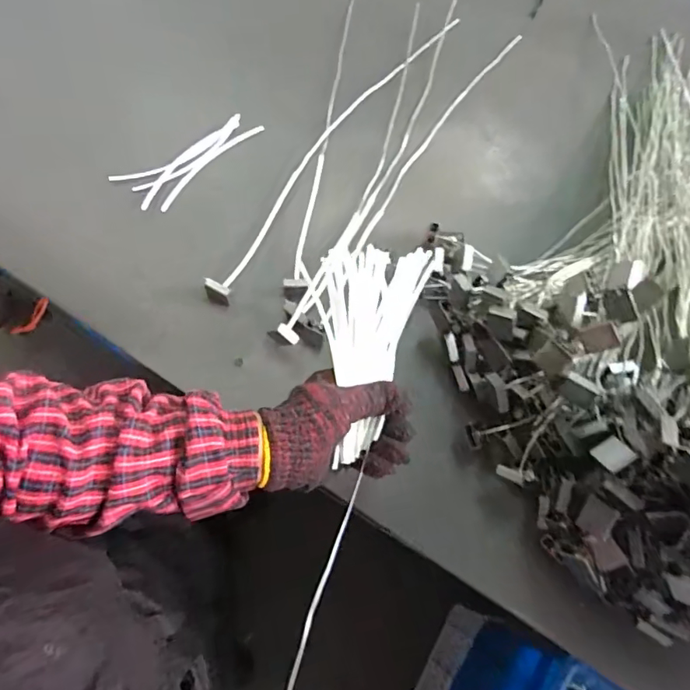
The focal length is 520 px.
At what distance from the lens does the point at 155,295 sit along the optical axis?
2.012 ft

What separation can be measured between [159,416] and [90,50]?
32.22 inches

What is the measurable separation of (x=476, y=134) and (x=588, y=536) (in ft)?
1.808

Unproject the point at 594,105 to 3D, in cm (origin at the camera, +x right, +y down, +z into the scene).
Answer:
(38.2, -36.7, 79.7)

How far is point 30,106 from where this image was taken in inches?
35.79

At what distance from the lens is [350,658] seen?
1.055m

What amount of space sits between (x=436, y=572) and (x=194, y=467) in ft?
2.986

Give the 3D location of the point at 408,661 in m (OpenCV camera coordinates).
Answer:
(0.128, 0.639, 1.047)

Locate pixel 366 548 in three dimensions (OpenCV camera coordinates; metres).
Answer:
(0.046, 0.457, 1.164)

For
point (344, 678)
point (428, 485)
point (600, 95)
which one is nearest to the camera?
point (428, 485)

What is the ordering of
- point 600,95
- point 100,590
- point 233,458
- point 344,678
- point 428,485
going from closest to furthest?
point 100,590, point 233,458, point 428,485, point 600,95, point 344,678

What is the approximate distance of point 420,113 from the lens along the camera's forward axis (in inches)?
29.44

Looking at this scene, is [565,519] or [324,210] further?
[324,210]

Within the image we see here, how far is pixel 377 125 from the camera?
2.376ft

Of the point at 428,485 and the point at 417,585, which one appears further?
the point at 417,585

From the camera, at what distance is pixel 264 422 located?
15.68 inches

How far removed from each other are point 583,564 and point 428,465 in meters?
0.178

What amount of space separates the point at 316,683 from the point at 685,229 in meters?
1.022

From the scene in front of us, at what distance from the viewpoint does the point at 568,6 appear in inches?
34.39

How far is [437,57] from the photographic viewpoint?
80.2 centimetres

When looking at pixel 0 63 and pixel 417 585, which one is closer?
pixel 0 63

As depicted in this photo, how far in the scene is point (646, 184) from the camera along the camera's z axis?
2.366 feet

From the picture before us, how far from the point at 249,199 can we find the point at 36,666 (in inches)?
22.09
